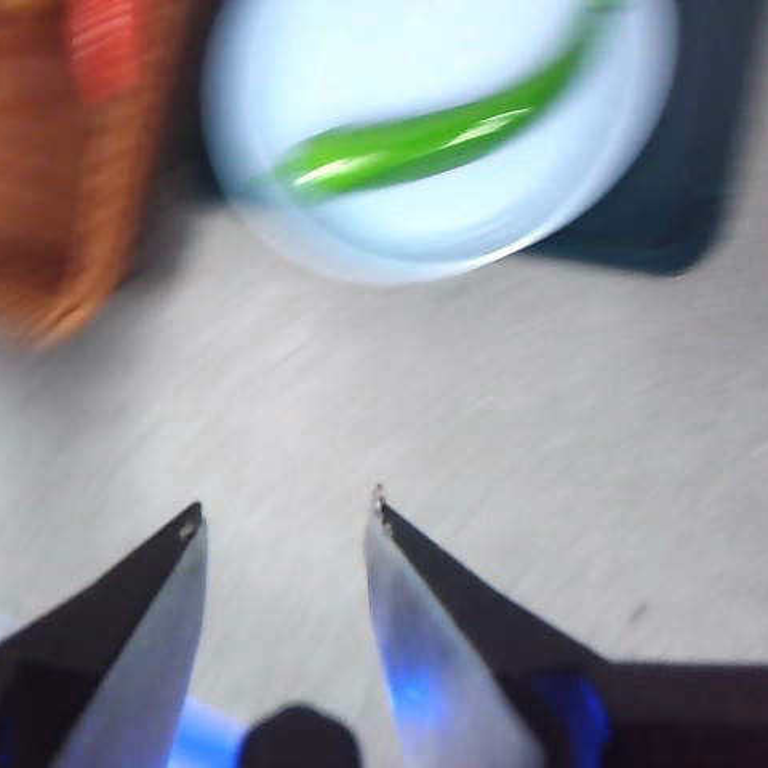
Which way should I jog the tool to line it up with the long glossy green pepper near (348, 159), left or right? right
What is the remaining forward travel for the fingers to reach the long glossy green pepper? about 247 mm
